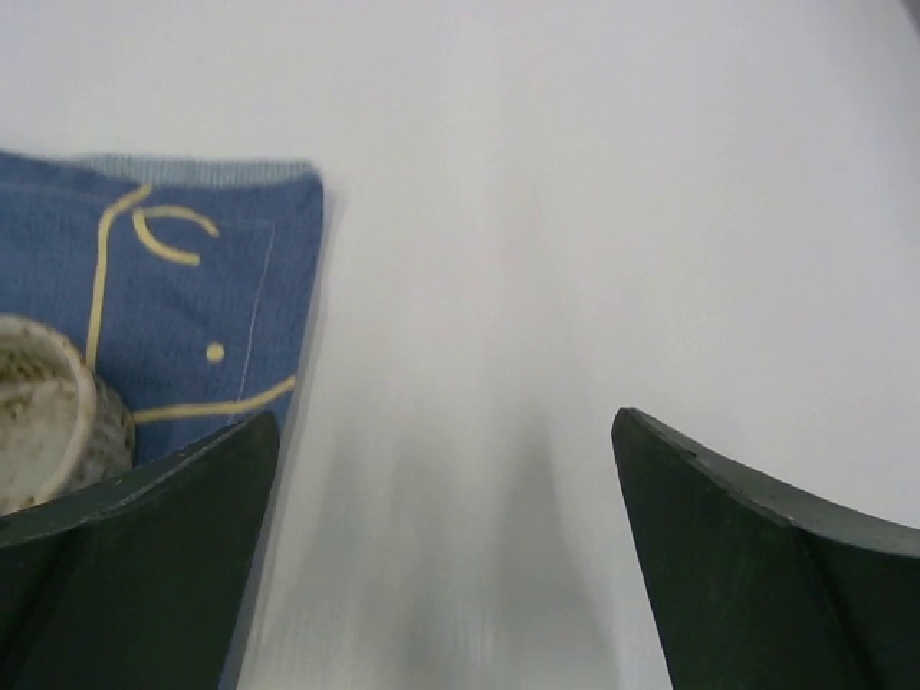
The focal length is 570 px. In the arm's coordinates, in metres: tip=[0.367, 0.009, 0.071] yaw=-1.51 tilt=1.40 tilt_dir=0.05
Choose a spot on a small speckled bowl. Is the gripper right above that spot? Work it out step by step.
Small speckled bowl: pixel (43, 401)
Going straight down, the gripper lands at: (438, 486)
Offset right in the picture ~ -0.138 m
Offset up in the picture ~ 0.023 m
Picture right, in the arm's axes = (cos(yaw), sin(yaw)) = (cos(-1.51), sin(-1.51)) = (0.061, -0.998)
Picture up, in the arm's axes = (-sin(yaw), cos(yaw)) = (0.998, 0.061)
Move = offset right * picture right + offset up * picture up = -0.138 * (0.061, -0.998) + 0.023 * (0.998, 0.061) = (0.015, 0.139) m
New position = tip + move = (0.367, 0.009) + (0.015, 0.139) = (0.382, 0.148) m
Length of the move = sqrt(0.015**2 + 0.139**2) = 0.140 m
Lined up (within 0.02 m)? 0.140 >= 0.02, so no
